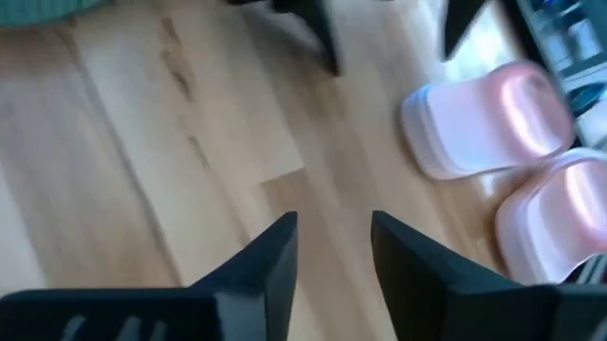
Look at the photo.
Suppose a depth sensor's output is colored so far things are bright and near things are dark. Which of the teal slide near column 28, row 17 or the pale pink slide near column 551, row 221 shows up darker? the teal slide
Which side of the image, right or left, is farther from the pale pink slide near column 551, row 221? left
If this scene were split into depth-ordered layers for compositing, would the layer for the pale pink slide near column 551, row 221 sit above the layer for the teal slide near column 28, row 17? no
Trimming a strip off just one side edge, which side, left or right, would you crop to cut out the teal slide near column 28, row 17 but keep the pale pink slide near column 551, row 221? left
